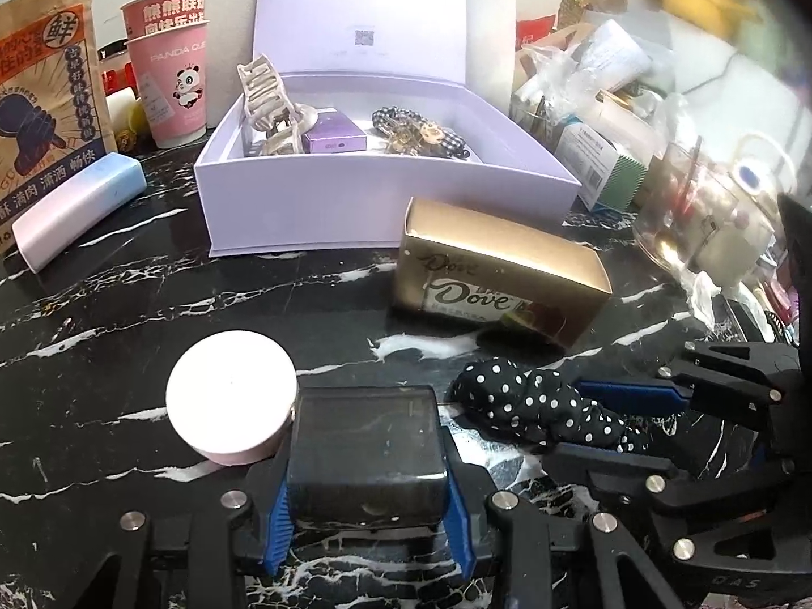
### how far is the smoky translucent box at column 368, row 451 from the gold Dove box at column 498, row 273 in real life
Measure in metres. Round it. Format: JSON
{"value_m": 0.09}

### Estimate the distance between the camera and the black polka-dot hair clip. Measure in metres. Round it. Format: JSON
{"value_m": 0.12}

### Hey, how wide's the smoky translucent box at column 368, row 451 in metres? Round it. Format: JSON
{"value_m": 0.04}

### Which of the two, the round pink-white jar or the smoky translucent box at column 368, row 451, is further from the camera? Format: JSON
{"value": "round pink-white jar"}

